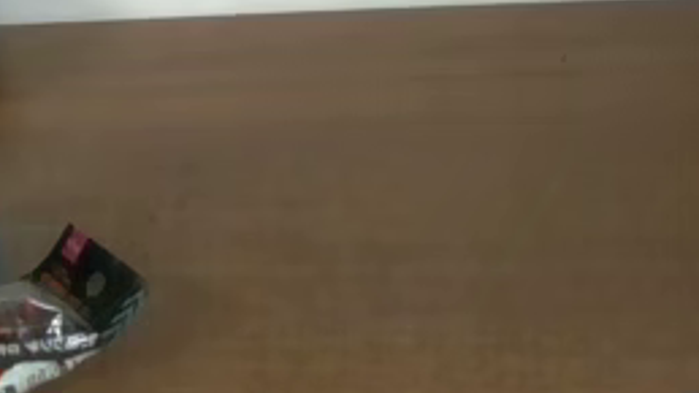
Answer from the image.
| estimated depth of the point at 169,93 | 20.5in |
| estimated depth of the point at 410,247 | 15.7in |
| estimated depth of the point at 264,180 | 17.4in |
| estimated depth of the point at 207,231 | 16.0in |
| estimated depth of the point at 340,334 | 13.9in |
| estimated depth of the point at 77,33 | 23.5in |
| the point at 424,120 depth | 19.3in |
